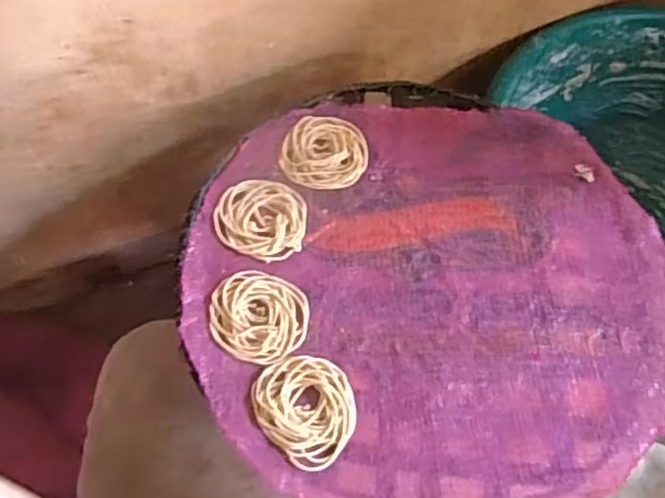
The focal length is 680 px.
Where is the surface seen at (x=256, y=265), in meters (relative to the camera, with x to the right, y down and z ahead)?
(-0.058, 0.013, 0.520)

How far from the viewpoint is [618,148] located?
931 mm

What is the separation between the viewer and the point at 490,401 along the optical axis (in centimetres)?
47.7

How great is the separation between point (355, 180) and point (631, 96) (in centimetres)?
52.3

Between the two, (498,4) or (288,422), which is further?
(498,4)

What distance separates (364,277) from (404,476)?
0.149 metres

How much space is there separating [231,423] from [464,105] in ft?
1.131

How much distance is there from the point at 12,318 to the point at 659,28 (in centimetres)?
82.5

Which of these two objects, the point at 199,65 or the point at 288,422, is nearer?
the point at 288,422

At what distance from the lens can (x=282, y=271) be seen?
519 mm

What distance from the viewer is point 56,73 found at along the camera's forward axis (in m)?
0.522

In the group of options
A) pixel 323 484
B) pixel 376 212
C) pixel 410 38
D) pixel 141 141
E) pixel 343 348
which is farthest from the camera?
pixel 410 38

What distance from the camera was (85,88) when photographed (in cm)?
54.8

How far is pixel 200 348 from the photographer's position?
0.477 metres

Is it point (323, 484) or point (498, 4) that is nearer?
point (323, 484)

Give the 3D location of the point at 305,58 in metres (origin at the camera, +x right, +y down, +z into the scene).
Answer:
(-0.026, -0.185, 0.654)

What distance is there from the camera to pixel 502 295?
1.711ft

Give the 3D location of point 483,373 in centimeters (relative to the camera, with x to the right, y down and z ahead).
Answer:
(10.8, 8.8, 48.9)

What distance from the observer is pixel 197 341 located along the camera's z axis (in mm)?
479

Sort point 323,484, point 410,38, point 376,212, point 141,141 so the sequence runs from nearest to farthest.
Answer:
1. point 323,484
2. point 376,212
3. point 141,141
4. point 410,38

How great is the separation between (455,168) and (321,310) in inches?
6.95

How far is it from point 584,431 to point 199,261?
0.299m

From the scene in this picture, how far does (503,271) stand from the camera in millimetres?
532
